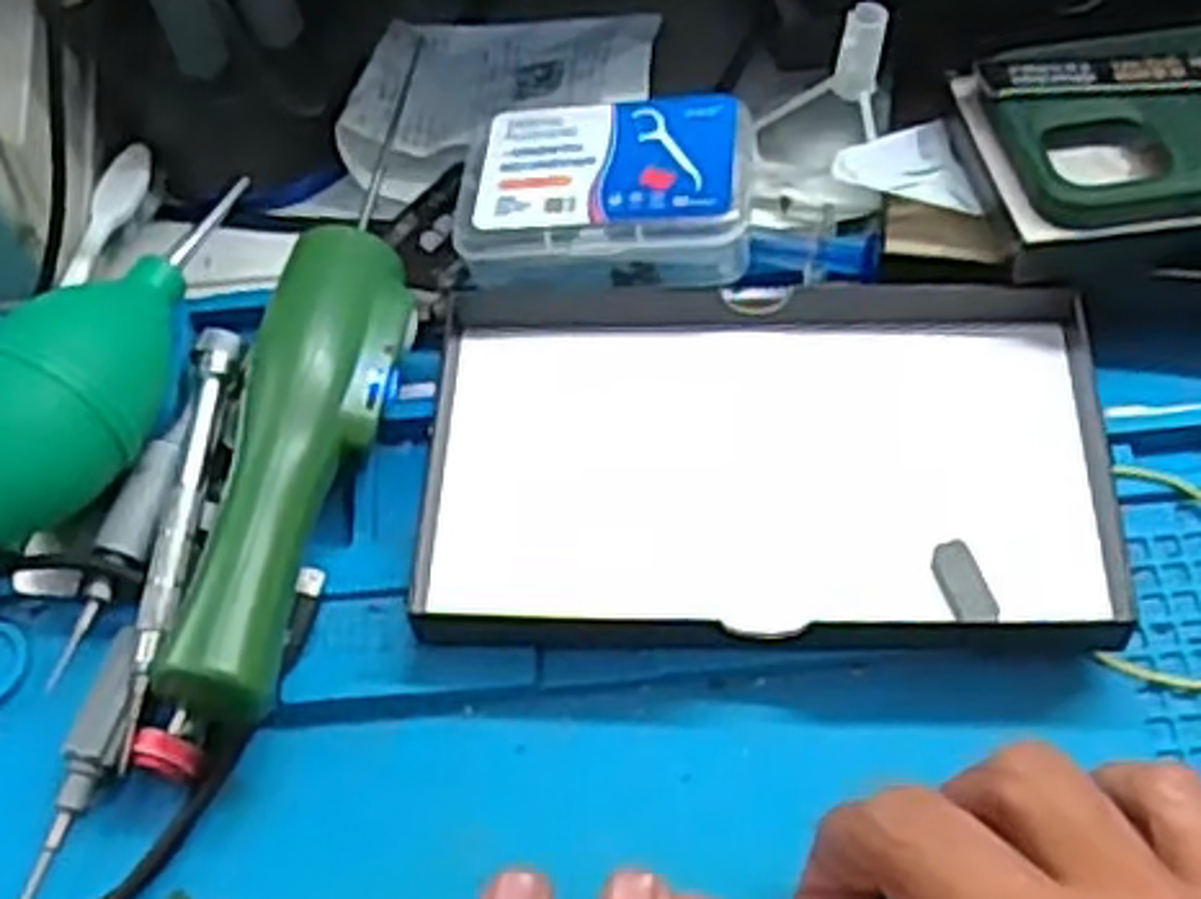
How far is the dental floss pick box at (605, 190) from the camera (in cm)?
41.9
